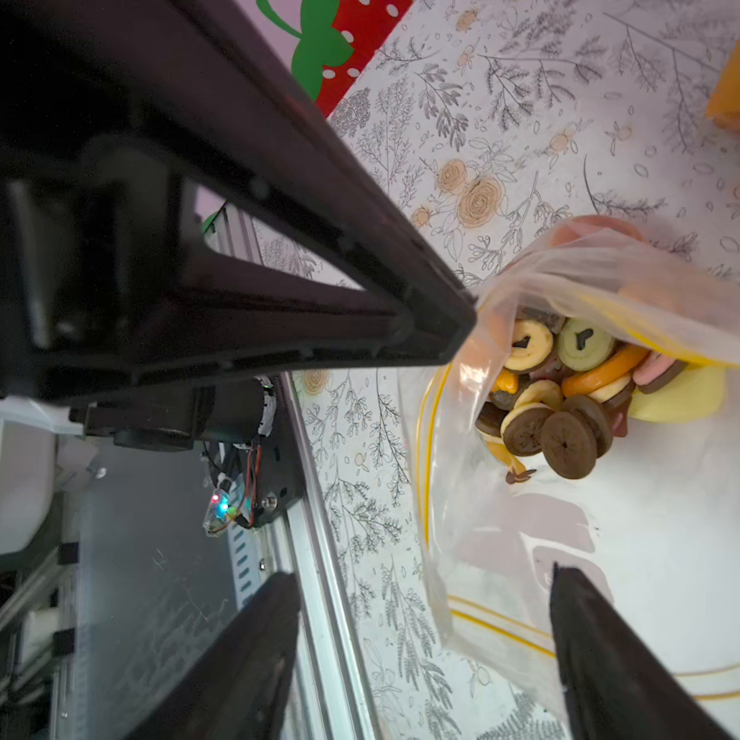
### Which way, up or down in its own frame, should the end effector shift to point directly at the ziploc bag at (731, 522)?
Down.

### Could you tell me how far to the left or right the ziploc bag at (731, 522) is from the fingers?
13.9 cm right.

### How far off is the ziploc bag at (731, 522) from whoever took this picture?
Approximately 18.7 cm.

